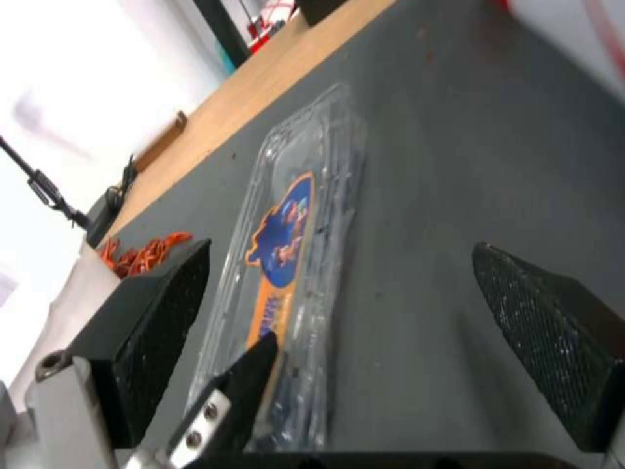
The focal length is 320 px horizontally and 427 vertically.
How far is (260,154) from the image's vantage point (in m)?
0.371

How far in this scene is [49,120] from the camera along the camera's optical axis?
0.732 meters

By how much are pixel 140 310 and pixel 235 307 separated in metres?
0.181

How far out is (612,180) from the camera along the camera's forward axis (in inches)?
5.63

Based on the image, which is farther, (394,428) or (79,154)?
(79,154)

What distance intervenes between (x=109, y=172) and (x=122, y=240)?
353mm

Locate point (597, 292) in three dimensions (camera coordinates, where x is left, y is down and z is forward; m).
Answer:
(-0.117, 0.017, 0.127)

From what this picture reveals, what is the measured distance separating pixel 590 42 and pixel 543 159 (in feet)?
0.148

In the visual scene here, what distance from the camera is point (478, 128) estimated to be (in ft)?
0.672

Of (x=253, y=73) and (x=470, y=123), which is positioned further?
(x=253, y=73)

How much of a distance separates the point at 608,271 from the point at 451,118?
0.402 ft

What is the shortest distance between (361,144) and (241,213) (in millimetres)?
137

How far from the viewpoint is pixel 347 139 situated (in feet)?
0.919

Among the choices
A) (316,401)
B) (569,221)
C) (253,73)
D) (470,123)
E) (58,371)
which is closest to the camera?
(58,371)

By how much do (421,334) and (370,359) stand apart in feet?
0.097

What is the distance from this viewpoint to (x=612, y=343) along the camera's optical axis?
0.227 ft

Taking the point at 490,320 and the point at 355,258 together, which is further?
the point at 355,258

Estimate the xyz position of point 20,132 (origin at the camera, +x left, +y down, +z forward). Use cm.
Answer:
(70.5, -19.3, 75.4)

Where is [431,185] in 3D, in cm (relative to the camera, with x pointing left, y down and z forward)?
(-7.8, -2.6, 20.6)

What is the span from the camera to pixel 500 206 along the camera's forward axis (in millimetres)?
170

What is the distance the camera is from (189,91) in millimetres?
720

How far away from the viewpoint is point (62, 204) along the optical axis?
671 mm

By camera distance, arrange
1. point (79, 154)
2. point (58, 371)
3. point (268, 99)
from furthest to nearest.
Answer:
point (79, 154) > point (268, 99) > point (58, 371)
